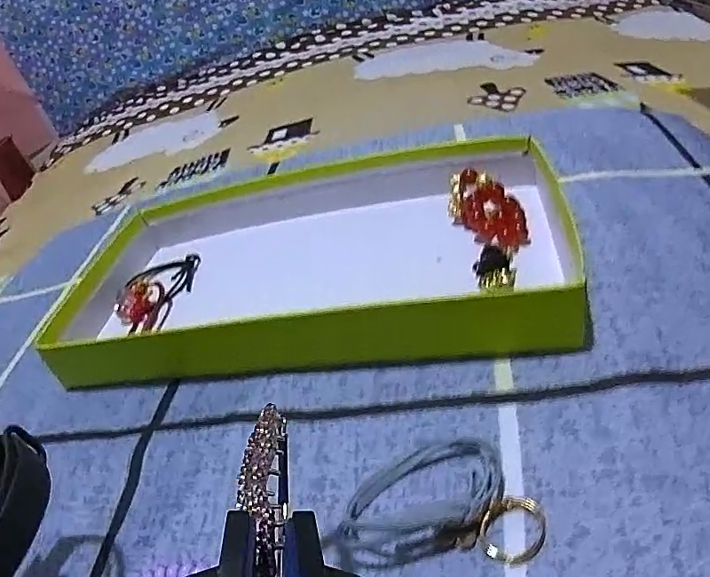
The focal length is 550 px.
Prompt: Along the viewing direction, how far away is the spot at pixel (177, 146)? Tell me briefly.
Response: Around 88.8 cm.

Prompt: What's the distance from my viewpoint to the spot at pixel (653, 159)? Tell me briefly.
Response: Somewhere near 32.0 cm.

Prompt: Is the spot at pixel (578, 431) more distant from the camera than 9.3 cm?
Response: Yes

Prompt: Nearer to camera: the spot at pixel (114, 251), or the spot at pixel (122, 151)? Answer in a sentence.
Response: It's the spot at pixel (114, 251).

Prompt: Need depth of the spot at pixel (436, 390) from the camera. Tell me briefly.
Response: Around 21.1 cm.

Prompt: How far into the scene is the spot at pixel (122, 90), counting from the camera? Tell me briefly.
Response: 137.4 cm or so.

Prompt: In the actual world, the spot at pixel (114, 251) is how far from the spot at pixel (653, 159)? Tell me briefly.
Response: Around 36.9 cm.

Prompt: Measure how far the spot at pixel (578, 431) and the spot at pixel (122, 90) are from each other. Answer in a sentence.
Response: It comes to 152.3 cm.

